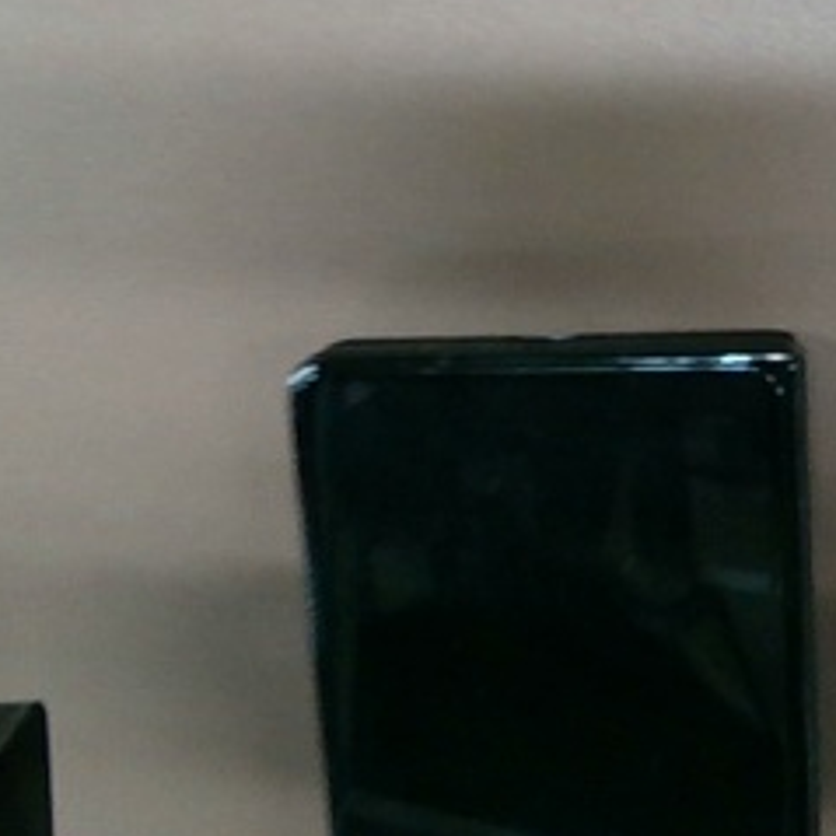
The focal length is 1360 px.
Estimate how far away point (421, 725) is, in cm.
17.3
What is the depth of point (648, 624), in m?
0.165
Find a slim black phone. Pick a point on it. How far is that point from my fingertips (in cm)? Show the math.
Where the fingertips would meet: pixel (454, 741), depth: about 16.4 cm
Slim black phone: pixel (554, 529), depth: about 16.6 cm
Forward = object depth - fingertip depth = 16.6 - 16.4 = 0.2 cm
Right of the fingertips: about 1.2 cm
Down from the fingertips: about -2.5 cm
Distance = sqrt(forward^2 + right^2 + down^2) = sqrt(0.2^2 + 1.2^2 + (-2.5)^2) = 2.8 cm
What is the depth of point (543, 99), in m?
0.182
